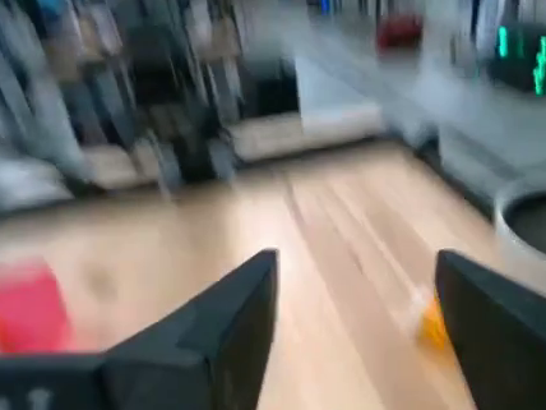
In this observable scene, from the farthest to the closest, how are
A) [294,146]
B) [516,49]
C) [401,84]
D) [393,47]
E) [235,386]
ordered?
[393,47]
[401,84]
[516,49]
[294,146]
[235,386]

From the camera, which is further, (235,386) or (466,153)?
(466,153)

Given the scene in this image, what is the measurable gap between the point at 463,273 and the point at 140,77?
53.9cm

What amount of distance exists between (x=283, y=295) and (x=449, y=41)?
178.94 inches

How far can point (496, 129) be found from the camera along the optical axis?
99.64 inches

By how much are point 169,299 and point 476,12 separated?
4322mm

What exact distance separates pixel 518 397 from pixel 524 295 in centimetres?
1.9

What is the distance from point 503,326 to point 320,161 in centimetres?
70.0

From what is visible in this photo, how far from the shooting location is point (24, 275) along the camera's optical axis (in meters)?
0.468

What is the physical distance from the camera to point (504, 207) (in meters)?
0.324

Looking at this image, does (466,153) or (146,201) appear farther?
(466,153)

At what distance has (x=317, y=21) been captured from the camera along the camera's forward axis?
5233 mm

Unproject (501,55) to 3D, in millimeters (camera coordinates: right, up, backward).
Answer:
(1886, 1233, -3154)

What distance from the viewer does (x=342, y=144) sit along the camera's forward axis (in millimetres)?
785

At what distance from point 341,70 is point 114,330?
3.625 m

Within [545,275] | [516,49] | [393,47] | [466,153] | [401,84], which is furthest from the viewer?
[393,47]

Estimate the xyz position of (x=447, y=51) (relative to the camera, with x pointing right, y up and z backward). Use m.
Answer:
(1.812, 1.594, -4.056)

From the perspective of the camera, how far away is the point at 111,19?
0.547 meters

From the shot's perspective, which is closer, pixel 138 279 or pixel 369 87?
pixel 138 279

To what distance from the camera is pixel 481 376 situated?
0.257ft

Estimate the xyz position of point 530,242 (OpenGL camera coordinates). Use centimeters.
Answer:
(20.8, -3.0, -30.8)

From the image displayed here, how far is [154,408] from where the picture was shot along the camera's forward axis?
49 millimetres

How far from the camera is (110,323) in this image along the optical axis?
0.480 m
